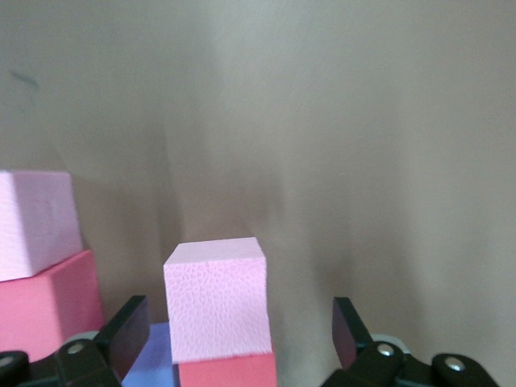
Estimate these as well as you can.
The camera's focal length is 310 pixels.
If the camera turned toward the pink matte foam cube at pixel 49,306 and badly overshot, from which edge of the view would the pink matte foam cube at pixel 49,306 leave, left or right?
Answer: right
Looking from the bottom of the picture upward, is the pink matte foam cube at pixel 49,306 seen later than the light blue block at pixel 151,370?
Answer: yes
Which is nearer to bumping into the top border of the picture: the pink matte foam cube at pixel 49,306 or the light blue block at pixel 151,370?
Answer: the pink matte foam cube
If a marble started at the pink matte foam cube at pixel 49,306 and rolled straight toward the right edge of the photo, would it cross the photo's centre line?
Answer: yes
